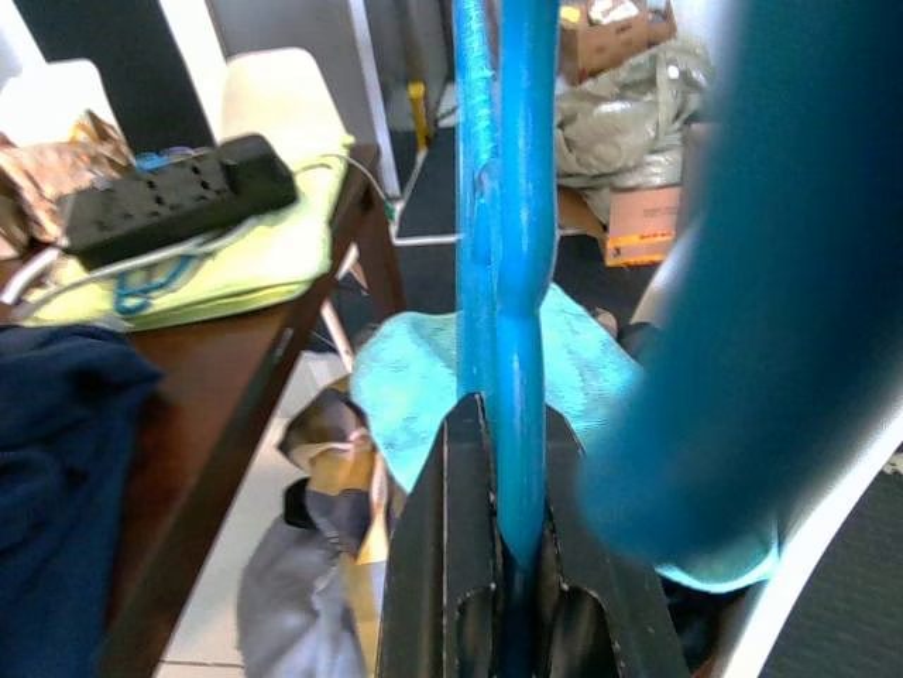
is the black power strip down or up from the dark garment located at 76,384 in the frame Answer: Up.
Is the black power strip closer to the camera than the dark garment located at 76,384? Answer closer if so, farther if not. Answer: Farther.
